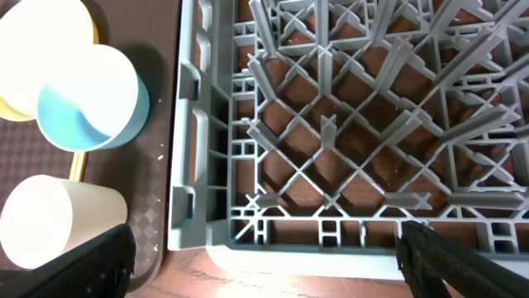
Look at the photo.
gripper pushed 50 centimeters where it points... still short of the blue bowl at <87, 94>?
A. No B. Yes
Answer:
A
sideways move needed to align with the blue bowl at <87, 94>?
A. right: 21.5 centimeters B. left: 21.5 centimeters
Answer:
B
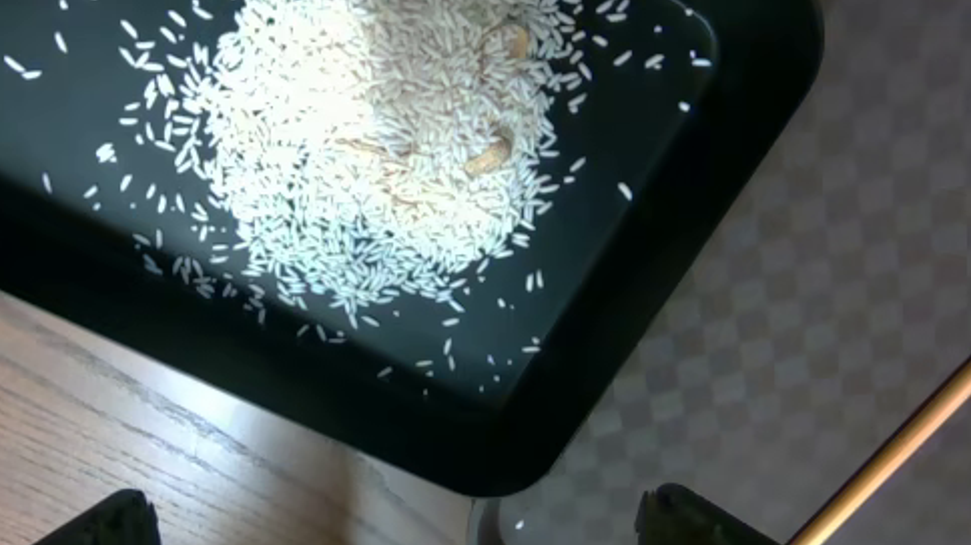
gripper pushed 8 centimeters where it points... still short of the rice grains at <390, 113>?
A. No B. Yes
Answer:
B
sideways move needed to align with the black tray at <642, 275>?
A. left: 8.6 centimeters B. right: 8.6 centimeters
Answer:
B
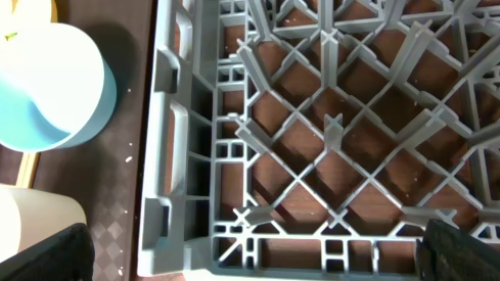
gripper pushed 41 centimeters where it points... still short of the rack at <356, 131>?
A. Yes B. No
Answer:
B
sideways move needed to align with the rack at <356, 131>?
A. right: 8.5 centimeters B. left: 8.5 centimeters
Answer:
A
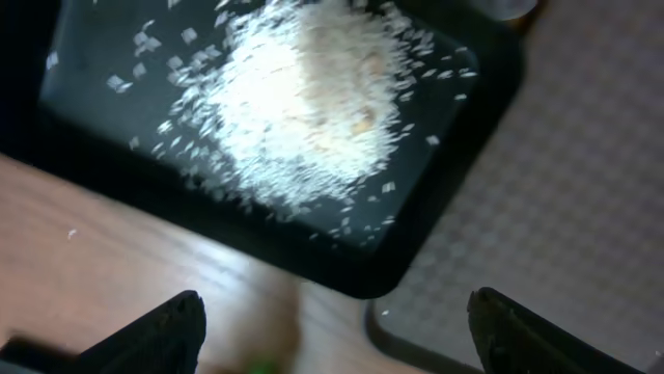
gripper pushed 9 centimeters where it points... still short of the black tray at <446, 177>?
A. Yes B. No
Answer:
A
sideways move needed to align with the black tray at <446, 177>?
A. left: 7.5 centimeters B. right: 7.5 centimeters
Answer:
B
